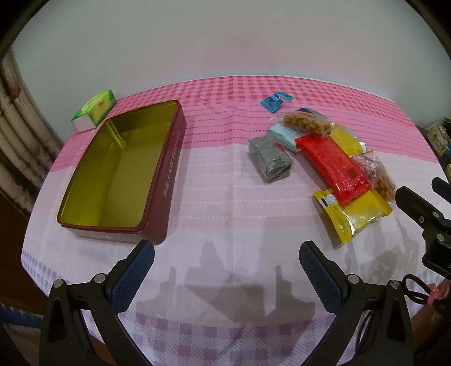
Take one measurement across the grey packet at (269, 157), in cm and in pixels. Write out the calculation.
Actual span ≈ 6.3 cm
Edges: (258, 137), (282, 178)
Span in pixels = √((282 − 258)² + (178 − 137)²) = 48 px
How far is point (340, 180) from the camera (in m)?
0.174
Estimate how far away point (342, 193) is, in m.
0.169
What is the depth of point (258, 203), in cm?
20.4
